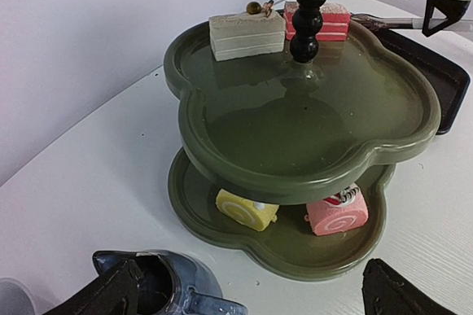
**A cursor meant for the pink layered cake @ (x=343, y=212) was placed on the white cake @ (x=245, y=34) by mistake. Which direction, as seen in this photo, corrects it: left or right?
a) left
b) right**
b) right

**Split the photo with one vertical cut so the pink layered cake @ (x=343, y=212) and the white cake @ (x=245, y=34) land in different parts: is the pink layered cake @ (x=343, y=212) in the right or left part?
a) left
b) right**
b) right

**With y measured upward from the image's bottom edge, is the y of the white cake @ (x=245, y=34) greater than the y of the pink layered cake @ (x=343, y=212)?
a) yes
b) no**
a) yes

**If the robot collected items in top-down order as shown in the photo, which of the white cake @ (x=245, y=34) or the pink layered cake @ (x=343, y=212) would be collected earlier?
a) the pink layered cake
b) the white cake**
b) the white cake

